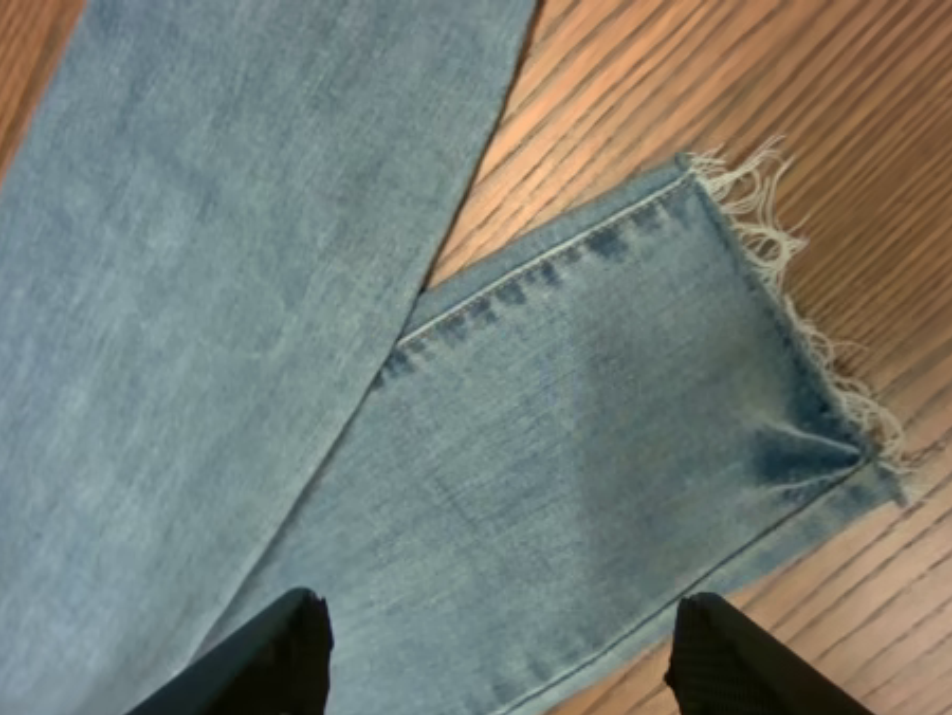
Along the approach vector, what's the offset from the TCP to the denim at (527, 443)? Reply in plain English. In the gripper's forward direction, the gap from the tips to the denim measures 13.6 centimetres.
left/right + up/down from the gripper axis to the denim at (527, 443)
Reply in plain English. Aligning the claw with the denim at (527, 443) in the tool frame takes 0.9 centimetres right and 4.9 centimetres down.
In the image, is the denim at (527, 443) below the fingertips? No.
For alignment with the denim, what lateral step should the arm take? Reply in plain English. Measured sideways from the fingers, the position of the denim is 0.9 centimetres right.
